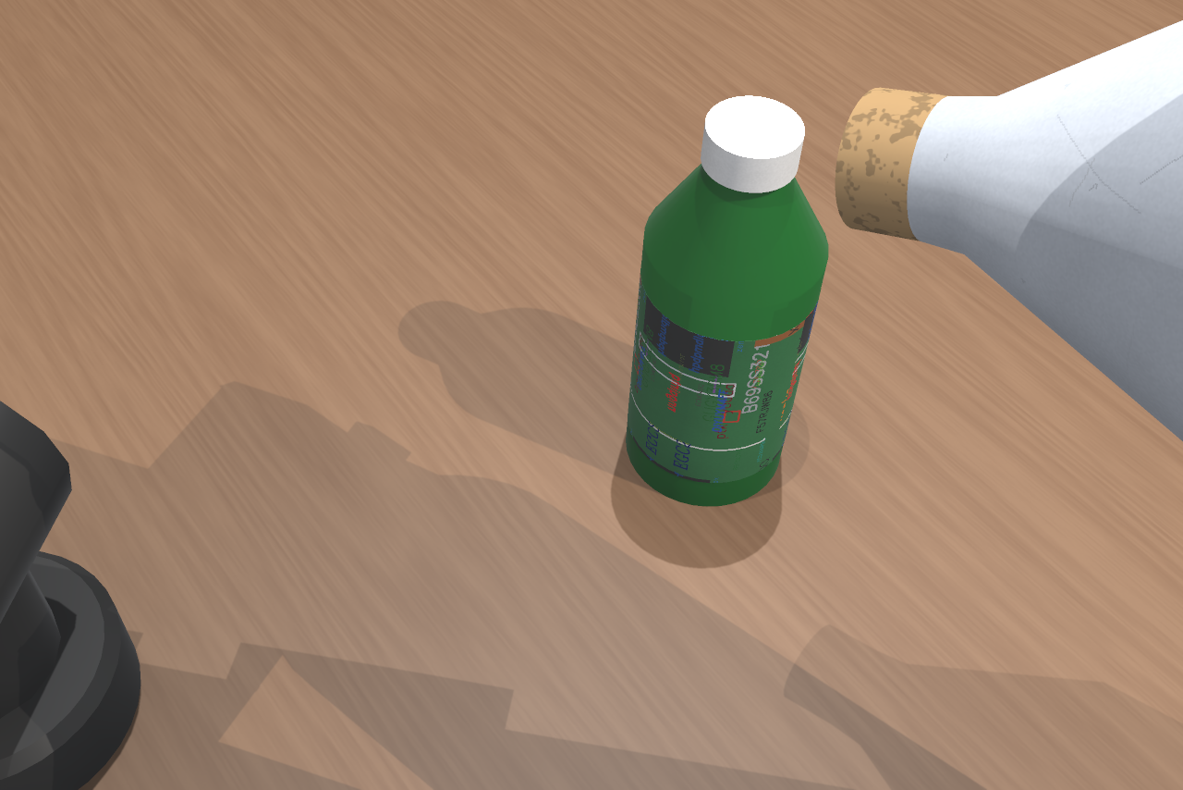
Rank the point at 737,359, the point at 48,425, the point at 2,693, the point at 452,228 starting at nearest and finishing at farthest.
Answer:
the point at 2,693, the point at 737,359, the point at 48,425, the point at 452,228

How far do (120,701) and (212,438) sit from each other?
122mm

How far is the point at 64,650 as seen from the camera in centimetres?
39.6

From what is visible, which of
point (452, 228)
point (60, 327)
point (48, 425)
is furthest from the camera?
point (452, 228)

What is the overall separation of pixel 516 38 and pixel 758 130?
1.049 feet

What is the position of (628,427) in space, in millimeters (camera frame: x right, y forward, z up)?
(14, 491, -13)

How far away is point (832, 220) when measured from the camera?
0.589 m

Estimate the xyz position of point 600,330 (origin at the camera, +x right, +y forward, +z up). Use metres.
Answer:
(0.004, 0.539, 0.027)

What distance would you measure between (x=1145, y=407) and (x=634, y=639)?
9.57 inches

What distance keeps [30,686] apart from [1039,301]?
12.09 inches

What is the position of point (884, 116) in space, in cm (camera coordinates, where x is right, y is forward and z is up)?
(5.9, 25.9, 5.6)

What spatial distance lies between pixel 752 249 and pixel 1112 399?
0.213 meters

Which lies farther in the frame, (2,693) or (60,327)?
(60,327)

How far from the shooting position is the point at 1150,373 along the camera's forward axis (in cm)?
21.8

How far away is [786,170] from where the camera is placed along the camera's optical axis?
38.3 centimetres

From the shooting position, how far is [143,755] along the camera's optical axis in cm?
41.2

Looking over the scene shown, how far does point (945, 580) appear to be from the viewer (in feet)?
1.526

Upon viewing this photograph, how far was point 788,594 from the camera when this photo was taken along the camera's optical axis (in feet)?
1.506

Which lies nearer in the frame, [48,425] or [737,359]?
[737,359]

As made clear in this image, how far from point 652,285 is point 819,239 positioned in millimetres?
56

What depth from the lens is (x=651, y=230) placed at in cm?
41.7

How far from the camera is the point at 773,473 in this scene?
0.490m

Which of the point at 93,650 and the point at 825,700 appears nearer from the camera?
the point at 93,650
